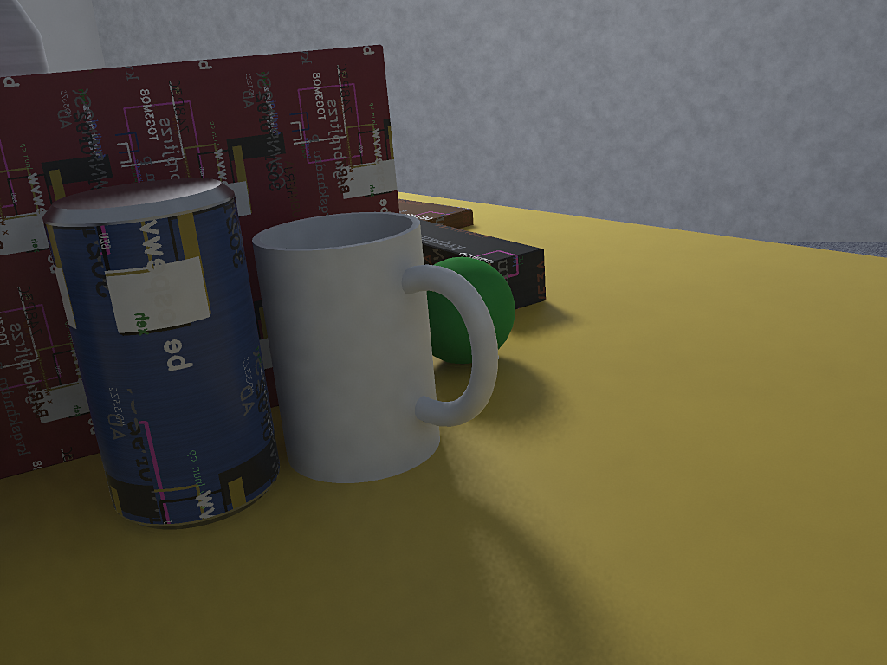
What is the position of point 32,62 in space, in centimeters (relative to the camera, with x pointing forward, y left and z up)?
(44.3, 22.1, 14.5)

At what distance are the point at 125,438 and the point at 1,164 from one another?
12.7 cm

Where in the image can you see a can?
[166, 347]

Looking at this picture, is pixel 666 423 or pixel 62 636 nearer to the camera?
pixel 62 636

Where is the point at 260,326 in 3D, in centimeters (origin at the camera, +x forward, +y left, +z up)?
(39.5, 8.8, 0.3)

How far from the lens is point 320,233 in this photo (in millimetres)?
361

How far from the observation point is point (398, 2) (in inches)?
148.89

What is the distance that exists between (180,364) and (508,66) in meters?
3.66

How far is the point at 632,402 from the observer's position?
0.38m

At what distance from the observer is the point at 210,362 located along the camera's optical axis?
0.29 metres

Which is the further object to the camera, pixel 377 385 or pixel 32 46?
pixel 32 46

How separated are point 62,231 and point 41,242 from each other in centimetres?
8.1

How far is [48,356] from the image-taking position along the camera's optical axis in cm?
35.5

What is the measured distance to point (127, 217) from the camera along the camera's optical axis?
267 mm

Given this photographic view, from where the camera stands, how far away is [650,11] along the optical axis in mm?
3458

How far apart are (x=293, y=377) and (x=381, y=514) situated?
64 millimetres

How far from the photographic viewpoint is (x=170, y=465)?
0.30 metres

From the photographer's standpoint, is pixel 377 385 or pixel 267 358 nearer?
pixel 377 385
